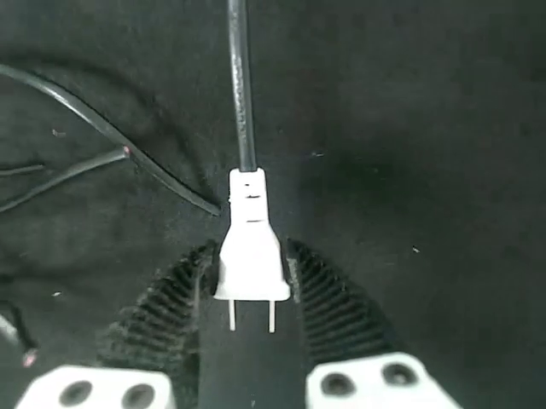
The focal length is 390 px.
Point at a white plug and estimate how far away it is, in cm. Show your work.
Pixel: (251, 262)
Edges: (251, 300), (257, 169)
Size in pixels = sqrt((257 - 251)^2 + (300 - 169)^2) = 131 px
Physical size ≈ 4.3 cm
Distance from the camera = focal length * physical size / size in pixels = 390 * 4.3 / 131 = 12.8 cm
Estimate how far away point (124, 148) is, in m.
0.161
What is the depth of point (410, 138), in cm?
16.7
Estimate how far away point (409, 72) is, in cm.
16.0
